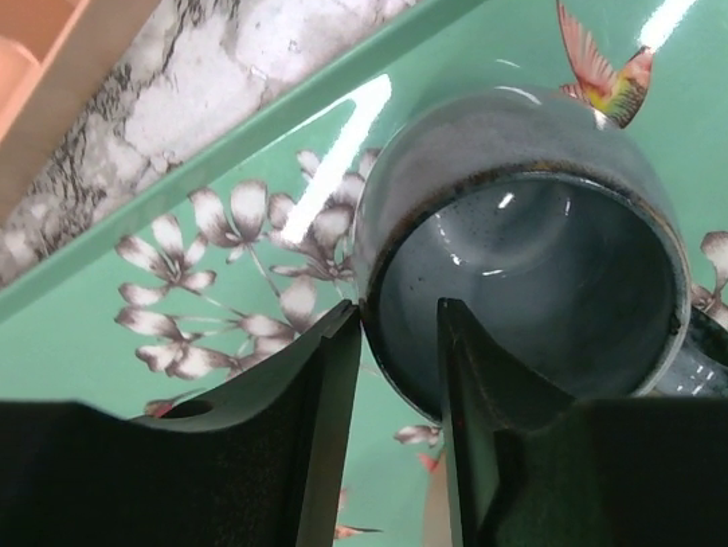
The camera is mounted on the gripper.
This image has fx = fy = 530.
Which way is the cup, left or right of the gripper jaws?
Right.

I want to know how far the cup is from the camera.
The depth is 18.6 centimetres.

